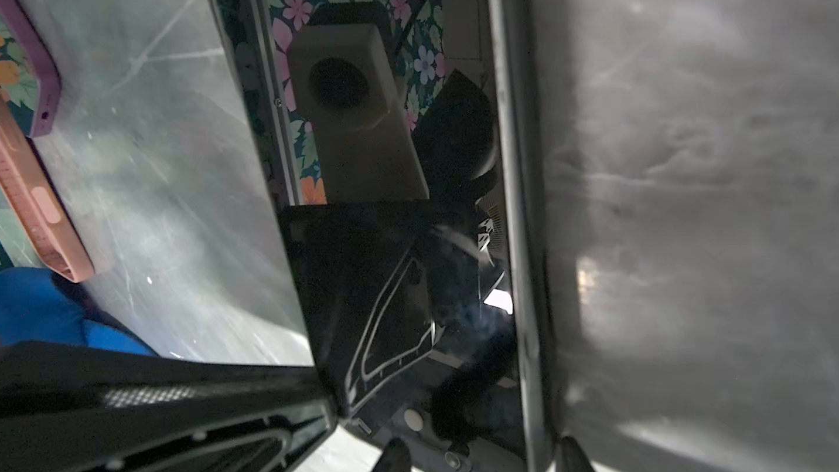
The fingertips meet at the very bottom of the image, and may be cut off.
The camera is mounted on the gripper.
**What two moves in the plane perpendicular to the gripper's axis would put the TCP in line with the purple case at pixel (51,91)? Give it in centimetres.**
left 19.1, then up 6.1

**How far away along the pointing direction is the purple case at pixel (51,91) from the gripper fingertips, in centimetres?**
12.7

